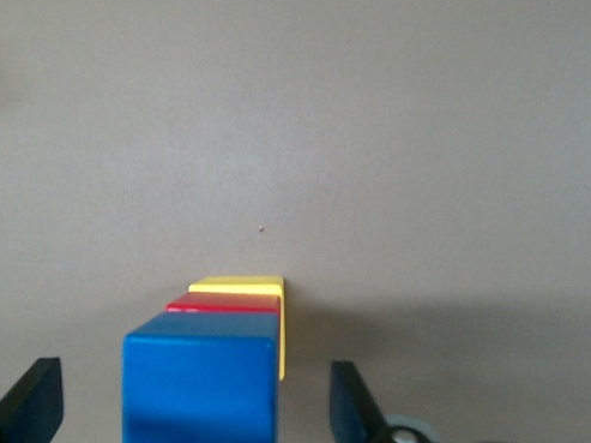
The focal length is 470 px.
gripper-frame up/down to the red block @ <193, 301> (millimeters): up: 14
the red block @ <193, 301> left/right from fingers (millimeters): left: 5
tool tip to the blue block @ <200, 371> (millimeters): 31
gripper advance to level with the red block @ <193, 301> (millimeters): 37
